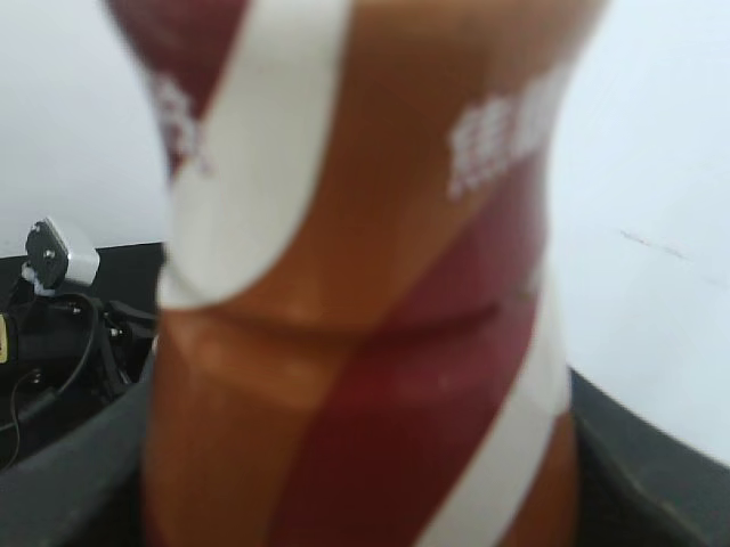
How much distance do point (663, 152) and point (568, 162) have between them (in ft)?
0.186

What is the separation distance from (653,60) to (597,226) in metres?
0.108

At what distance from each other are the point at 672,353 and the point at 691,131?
0.482 ft

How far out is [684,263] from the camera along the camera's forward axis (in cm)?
36.3

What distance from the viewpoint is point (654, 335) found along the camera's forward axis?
38.3 cm

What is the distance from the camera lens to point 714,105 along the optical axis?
0.335 metres

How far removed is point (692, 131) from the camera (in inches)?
13.52

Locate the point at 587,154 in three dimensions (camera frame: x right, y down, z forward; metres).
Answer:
(0.147, -0.066, 0.376)

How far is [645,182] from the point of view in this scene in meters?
0.363

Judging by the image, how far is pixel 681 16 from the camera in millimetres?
332

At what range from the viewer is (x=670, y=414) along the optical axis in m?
0.390

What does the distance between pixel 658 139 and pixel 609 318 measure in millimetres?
125

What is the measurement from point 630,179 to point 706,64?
0.078 m

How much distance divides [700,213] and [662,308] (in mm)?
67

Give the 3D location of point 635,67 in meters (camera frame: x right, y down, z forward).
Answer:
(0.166, -0.115, 0.350)

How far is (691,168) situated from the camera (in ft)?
1.144

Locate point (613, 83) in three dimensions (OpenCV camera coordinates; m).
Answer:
(0.156, -0.107, 0.358)

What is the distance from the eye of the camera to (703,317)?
1.201ft
